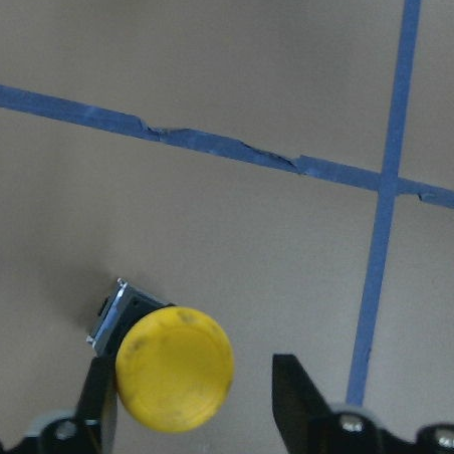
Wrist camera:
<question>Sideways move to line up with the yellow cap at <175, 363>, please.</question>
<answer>left by 0.7 cm</answer>
